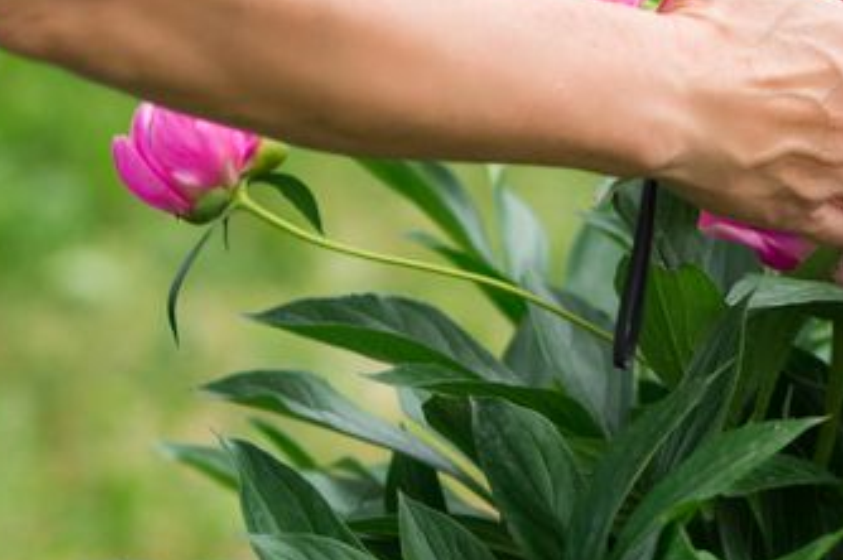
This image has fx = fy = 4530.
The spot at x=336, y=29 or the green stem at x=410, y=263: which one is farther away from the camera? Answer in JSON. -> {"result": "green stem at x=410, y=263"}
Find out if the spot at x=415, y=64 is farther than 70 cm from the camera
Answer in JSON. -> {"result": true}
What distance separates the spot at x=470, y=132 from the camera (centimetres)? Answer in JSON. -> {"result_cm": 121.2}
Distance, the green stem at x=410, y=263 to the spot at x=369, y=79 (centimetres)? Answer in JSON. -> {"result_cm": 19.6}
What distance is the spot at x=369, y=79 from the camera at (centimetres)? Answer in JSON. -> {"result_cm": 119.7}
